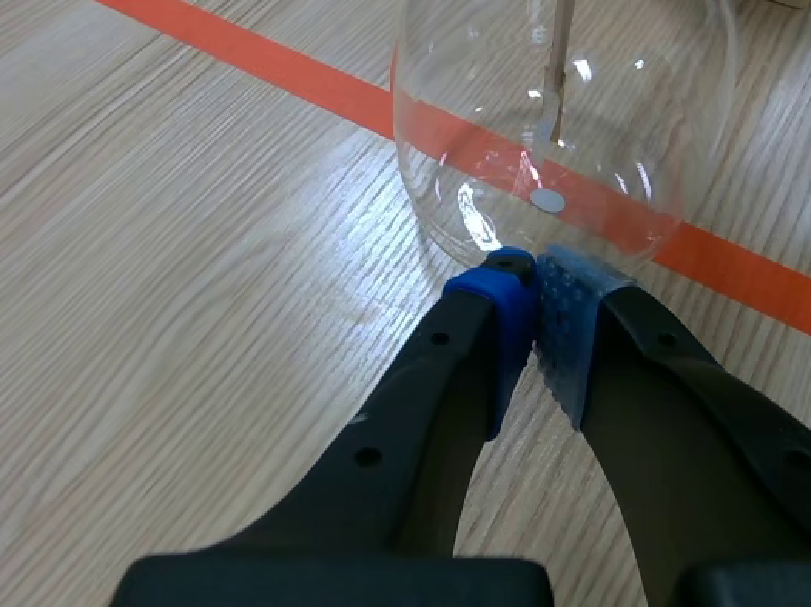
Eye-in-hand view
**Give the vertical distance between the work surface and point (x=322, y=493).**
approx. 96mm

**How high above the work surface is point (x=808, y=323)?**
approx. 0mm

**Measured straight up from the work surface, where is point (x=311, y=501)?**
approx. 97mm

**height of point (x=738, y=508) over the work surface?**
approx. 88mm

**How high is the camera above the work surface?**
approx. 172mm

